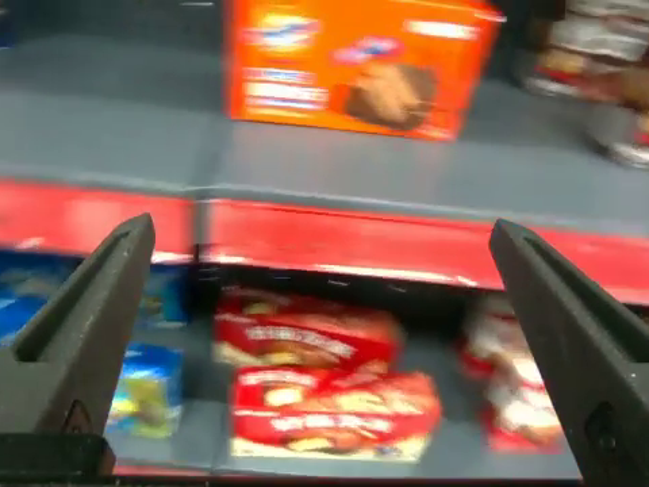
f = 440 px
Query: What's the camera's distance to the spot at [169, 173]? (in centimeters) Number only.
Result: 28.8
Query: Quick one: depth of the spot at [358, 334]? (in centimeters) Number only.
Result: 60.2
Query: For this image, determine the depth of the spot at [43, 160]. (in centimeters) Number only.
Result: 28.1
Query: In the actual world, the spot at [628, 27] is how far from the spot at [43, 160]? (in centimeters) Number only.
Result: 55.4
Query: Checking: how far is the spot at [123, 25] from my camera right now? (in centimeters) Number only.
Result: 48.2
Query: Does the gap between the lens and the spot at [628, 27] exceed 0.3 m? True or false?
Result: True.
